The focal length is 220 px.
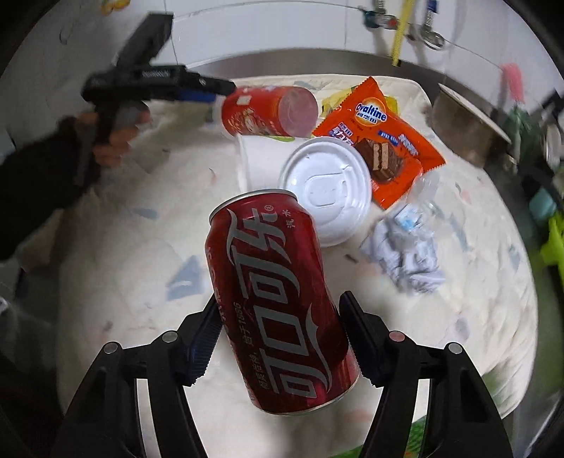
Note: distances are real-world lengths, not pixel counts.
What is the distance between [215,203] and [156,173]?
105mm

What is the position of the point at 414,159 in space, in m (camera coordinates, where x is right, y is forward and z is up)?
(0.114, 0.150, 0.068)

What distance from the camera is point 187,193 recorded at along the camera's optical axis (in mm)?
196

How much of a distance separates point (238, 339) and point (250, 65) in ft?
1.314

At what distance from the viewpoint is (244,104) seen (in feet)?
0.597

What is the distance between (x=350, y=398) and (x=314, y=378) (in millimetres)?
55

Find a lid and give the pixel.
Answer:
(326,190)

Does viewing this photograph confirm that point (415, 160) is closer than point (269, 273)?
No

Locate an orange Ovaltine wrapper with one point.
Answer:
(381, 141)

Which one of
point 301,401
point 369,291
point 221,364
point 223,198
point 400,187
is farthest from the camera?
point 223,198

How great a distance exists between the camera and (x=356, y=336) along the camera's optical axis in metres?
0.084

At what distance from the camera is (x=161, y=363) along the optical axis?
0.057 m

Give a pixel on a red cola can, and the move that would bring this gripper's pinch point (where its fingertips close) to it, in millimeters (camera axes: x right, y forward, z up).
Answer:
[275, 303], offset (-3, -48, 12)

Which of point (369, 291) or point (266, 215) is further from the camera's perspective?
point (369, 291)

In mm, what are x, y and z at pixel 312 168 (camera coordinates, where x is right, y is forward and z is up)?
(23, 149, 51)

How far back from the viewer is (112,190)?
0.211m

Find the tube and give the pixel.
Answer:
[268, 111]

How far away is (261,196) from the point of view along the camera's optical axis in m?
0.095

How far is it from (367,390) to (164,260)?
0.174 meters

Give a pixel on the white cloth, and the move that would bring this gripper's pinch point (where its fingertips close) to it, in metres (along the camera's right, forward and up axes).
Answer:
(123, 247), offset (-0.149, 0.036, 0.030)

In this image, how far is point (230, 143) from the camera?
238 mm

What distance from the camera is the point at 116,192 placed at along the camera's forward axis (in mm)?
208
